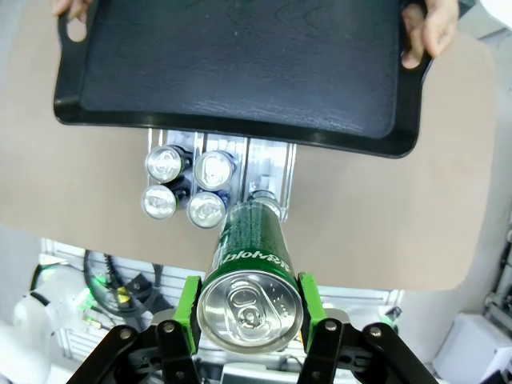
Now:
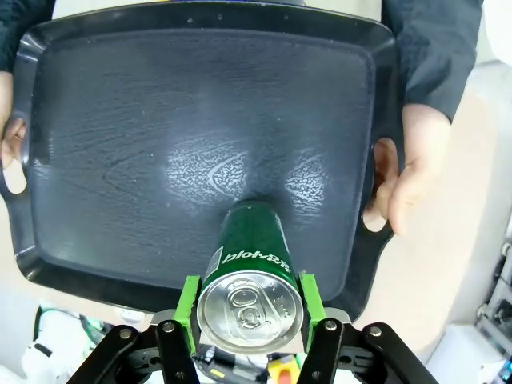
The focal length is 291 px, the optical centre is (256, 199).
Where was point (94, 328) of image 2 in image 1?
[99, 282]
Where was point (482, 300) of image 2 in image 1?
[489, 288]
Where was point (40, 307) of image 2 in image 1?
[39, 265]
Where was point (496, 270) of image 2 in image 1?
[502, 257]
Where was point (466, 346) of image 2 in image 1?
[477, 333]
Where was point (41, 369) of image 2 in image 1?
[35, 318]
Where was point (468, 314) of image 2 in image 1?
[476, 303]
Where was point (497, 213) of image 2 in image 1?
[500, 198]
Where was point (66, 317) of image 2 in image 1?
[67, 272]
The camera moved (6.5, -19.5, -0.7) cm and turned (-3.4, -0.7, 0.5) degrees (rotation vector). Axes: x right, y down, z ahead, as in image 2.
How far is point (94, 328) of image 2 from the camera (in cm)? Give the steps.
Same point in image 1: (99, 282)
Lens distortion: too large to triangulate
Estimated depth ≈ 72.0 cm
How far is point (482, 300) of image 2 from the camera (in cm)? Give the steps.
Same point in image 1: (489, 288)
Lens distortion: too large to triangulate
Estimated depth ≈ 156.1 cm
